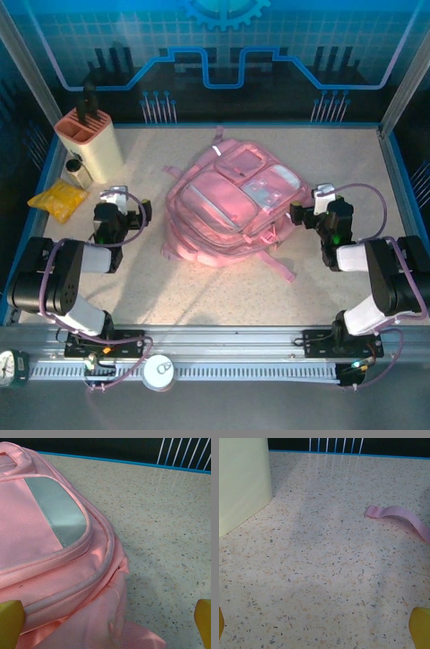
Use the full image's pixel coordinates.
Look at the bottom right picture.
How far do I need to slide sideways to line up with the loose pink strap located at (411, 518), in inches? 4.8 in right
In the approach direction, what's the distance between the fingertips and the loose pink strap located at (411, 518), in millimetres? 162 mm
